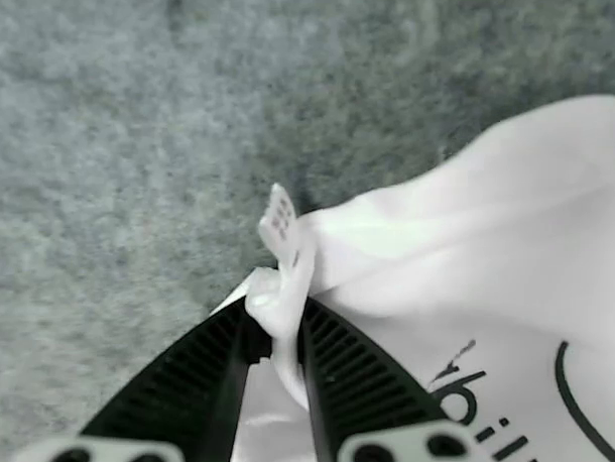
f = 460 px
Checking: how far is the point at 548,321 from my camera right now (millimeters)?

About 122 mm.

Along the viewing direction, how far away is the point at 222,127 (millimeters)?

About 103 mm.

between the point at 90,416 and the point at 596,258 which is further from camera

The point at 90,416.

